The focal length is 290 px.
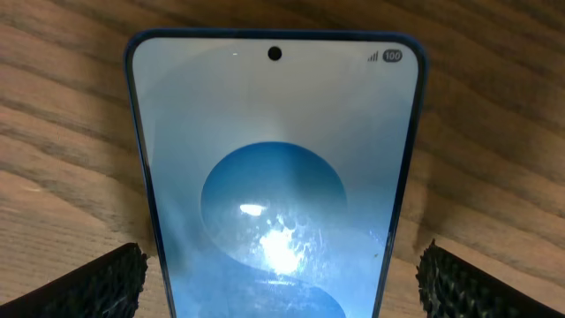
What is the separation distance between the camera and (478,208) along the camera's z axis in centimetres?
9.7

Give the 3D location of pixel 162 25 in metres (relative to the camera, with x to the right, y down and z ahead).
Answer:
(-0.032, -0.035, 0.075)

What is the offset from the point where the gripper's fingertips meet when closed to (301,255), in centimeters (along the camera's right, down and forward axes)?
(0.6, -0.3, -0.4)

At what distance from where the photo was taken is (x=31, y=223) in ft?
0.32

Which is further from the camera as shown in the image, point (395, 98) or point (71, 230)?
point (71, 230)

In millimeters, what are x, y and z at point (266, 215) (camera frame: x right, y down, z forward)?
(-6, 17, 86)

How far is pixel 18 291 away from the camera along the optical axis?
10.9 cm

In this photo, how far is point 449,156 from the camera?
0.295 feet

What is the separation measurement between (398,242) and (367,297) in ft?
0.07

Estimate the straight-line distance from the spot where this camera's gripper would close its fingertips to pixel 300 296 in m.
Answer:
0.01

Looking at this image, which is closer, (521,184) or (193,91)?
(193,91)

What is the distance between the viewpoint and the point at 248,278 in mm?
95

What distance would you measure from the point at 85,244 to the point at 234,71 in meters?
0.08

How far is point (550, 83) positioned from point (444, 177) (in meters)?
0.04

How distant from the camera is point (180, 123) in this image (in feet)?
0.25

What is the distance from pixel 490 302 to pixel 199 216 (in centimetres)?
7.7

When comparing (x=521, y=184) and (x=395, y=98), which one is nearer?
(x=395, y=98)

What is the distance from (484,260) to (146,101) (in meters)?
0.13

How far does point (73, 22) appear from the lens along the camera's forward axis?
0.244 ft

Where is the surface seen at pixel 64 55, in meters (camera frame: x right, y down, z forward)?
(-0.060, -0.028, 0.077)

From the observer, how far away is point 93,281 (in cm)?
7.1

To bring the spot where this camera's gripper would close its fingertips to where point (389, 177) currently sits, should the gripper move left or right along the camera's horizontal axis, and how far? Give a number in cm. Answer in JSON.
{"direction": "right", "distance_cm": 3.1}

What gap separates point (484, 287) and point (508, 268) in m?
0.06

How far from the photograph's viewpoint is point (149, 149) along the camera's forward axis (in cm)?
7.8
